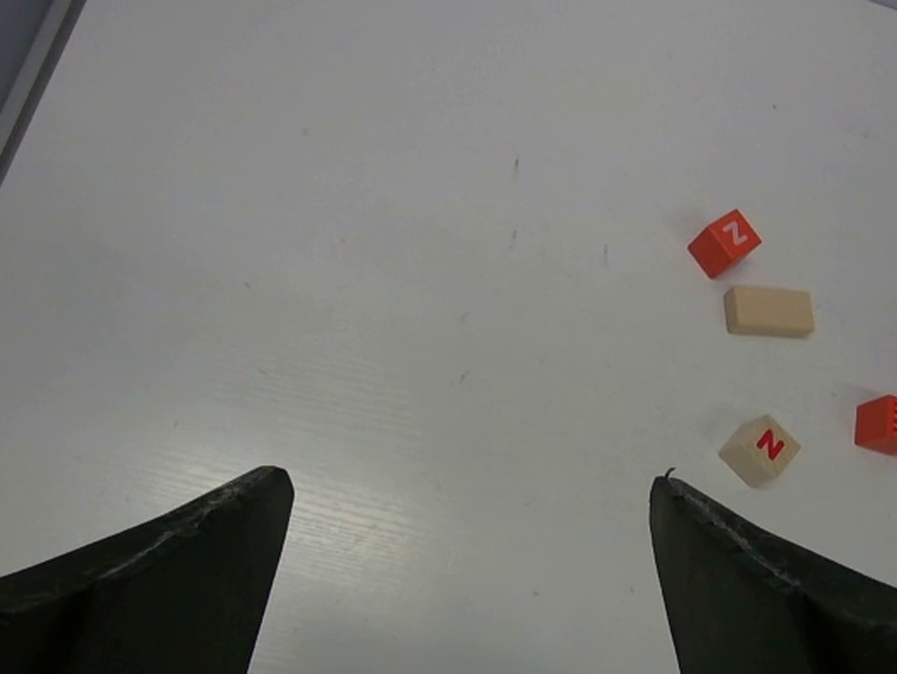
> Should the small red block seen at <726, 241> go left or right if it is to be horizontally centred in this photo?
left
> Moving the red cube seen at <889, 422> toward the small red block seen at <726, 241>: is that a move to the left or to the right in this view?
left
> Image question: is the red cube seen at <889, 422> up or down from the small red block seen at <726, 241>?
down
> Is the pale tan block seen at <757, 312> too wide to fit in a gripper that opens to 8 cm? Return a boolean.
False
> Should the pale tan block seen at <757, 312> be slid right or left to be centred horizontally, assuming the camera doesn't move?
left
> Image-space vertical direction of the red cube seen at <889, 422> relative to the pale tan block seen at <757, 312>: up or down?
down
